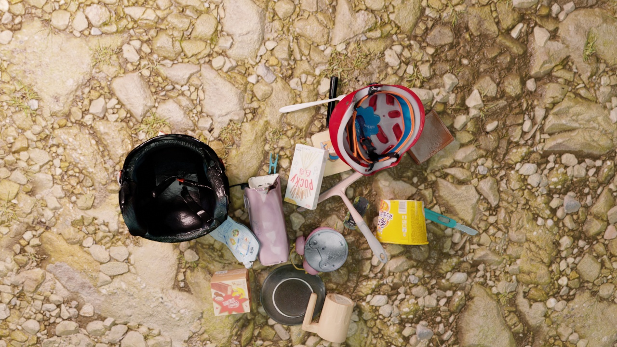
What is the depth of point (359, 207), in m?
1.158
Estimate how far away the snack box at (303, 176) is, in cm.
114.1
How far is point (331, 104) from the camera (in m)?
1.129
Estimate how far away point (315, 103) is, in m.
1.120
